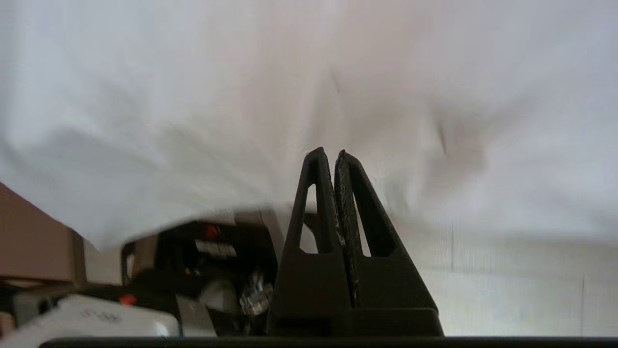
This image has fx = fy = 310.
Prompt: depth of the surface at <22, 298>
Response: 51.1 cm

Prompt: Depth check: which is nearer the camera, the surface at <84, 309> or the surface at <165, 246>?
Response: The surface at <84, 309>

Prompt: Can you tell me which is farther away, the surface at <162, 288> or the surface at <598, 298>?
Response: The surface at <598, 298>

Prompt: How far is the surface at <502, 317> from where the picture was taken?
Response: 76.9 cm

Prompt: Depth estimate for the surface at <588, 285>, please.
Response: 69.9 cm

